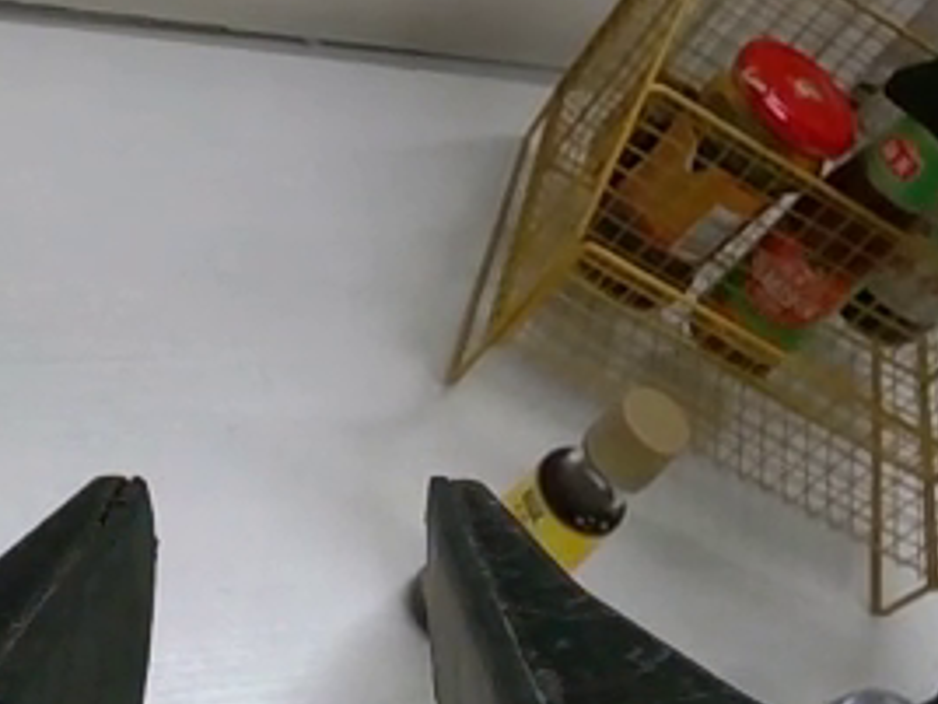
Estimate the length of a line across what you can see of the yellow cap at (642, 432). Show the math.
Physical size ≈ 3.5 cm
Edge pixels: (602, 473), (674, 401)
Apparent size = √((674 - 602)² + (473 - 401)²) = 102 px
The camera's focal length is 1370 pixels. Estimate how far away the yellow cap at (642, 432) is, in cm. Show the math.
Distance = focal length × physical size / apparent size = 1370 × 3.5 / 102 = 47.0 cm
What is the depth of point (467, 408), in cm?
64.6
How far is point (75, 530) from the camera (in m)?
0.124
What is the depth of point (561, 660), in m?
0.092
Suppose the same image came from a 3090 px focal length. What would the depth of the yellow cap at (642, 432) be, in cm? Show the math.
Distance = focal length × physical size / apparent size = 3090 × 3.5 / 102 = 106.0 cm
